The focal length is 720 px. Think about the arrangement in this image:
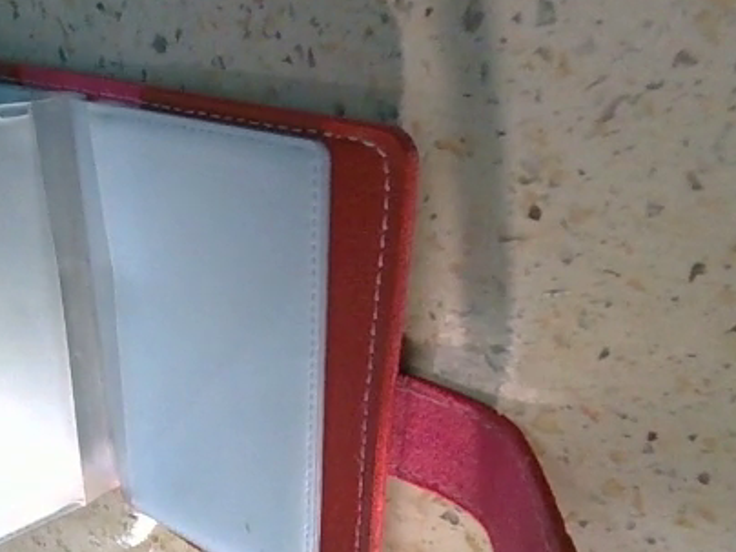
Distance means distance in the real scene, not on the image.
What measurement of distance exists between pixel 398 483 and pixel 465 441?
2.1 centimetres

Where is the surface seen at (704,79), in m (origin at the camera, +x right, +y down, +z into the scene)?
(0.039, -0.022, 0.087)

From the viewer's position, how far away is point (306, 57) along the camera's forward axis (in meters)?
0.116

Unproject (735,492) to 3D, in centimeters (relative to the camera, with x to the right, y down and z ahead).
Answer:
(5.0, 2.9, 9.7)

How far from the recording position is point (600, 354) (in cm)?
10.2

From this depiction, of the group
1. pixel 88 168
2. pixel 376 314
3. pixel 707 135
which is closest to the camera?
pixel 707 135

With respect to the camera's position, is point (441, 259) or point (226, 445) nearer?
point (441, 259)

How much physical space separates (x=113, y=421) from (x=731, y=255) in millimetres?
128

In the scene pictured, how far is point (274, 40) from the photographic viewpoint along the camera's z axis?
11.9cm

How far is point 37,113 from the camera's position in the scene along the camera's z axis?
0.133m

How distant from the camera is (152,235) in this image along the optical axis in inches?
5.29

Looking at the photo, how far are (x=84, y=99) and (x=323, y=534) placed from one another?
95 mm

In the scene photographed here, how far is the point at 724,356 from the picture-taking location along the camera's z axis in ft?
0.307

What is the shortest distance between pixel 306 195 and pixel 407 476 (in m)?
0.052

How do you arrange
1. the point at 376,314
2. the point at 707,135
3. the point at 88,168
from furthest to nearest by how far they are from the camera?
the point at 88,168 → the point at 376,314 → the point at 707,135

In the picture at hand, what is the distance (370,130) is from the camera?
10.5cm

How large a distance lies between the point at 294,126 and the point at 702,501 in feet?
0.264

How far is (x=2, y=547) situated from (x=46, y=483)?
0.133m

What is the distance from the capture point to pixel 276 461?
13.3 centimetres

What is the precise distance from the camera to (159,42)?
0.133m

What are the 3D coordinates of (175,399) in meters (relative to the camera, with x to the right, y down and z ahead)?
(-0.040, 0.026, 0.144)

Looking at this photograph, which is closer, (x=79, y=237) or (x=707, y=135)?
(x=707, y=135)

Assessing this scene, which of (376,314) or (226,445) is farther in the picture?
(226,445)
